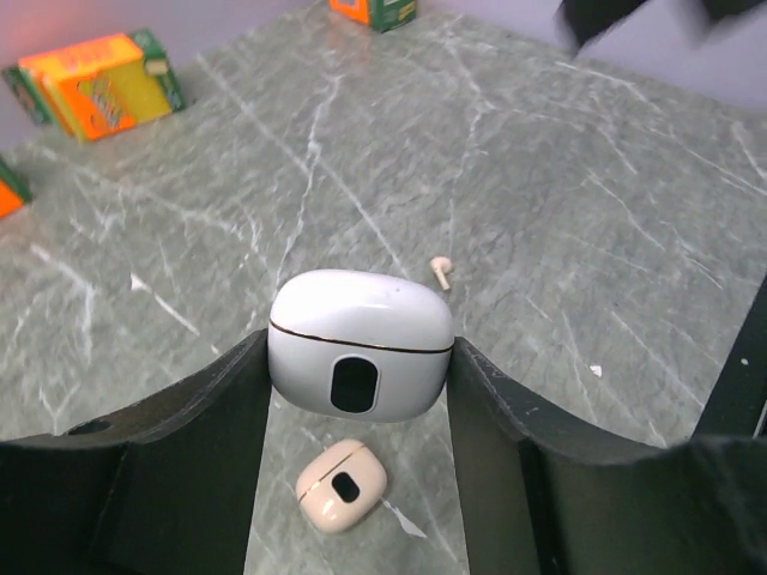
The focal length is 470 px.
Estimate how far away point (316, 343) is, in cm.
12.7
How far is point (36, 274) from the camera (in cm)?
41.7
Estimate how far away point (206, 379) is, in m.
0.104
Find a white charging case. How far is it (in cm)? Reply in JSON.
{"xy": [361, 340], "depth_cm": 12.7}
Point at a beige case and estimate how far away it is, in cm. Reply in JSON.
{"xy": [324, 485], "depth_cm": 28.3}
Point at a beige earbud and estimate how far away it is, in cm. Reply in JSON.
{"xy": [440, 264], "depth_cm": 39.8}
